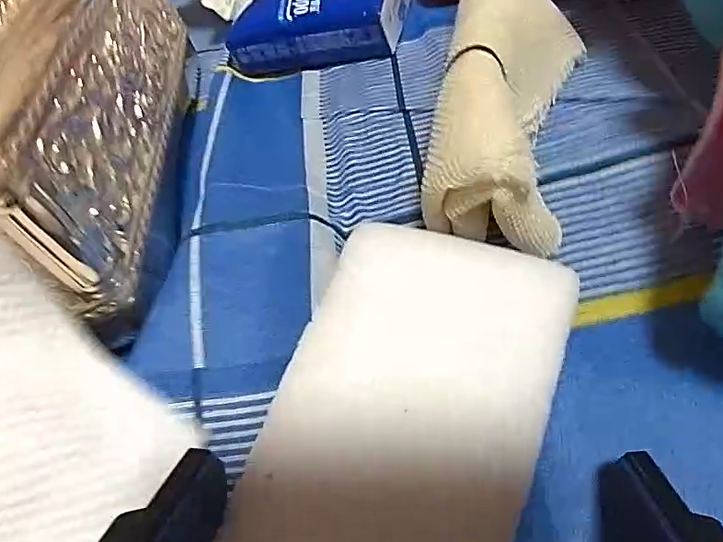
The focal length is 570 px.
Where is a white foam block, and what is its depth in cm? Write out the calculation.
Location: (410, 447)
Opposite edges: (274, 400), (527, 492)
Apparent span = sqrt((527 - 274)^2 + (492 - 400)^2) = 269 px
True span: about 5.4 cm
Depth = focal length * true span / apparent span = 570 * 5.4 / 269 = 11.4 cm
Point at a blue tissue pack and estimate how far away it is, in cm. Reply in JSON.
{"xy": [318, 15], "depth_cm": 20.9}
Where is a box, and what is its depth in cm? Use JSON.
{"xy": [33, 116], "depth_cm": 12.0}
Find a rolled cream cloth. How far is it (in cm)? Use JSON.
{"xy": [498, 116], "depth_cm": 12.8}
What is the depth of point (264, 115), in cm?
21.3
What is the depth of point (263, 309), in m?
0.15
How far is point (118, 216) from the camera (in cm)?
15.4
